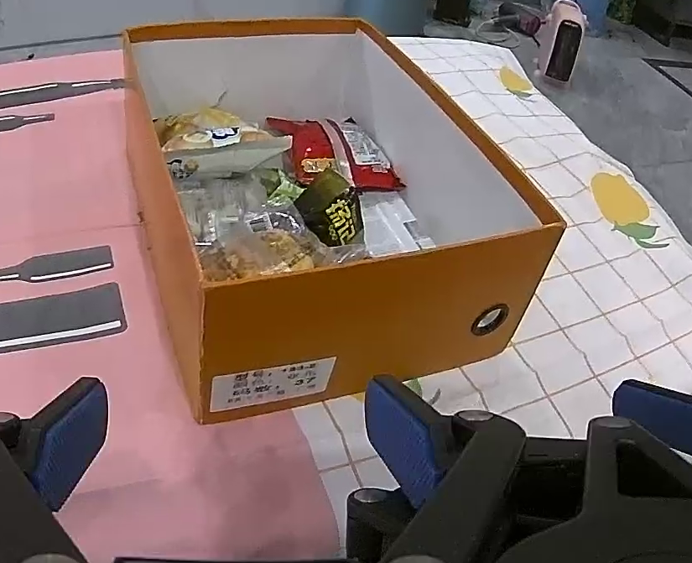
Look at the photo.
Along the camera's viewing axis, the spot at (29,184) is 18 in out.
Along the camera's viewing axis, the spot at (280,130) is 21 in out.
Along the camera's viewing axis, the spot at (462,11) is 76 in out.
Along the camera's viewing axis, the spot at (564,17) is 63 in out.
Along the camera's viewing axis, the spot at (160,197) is 14 in out.
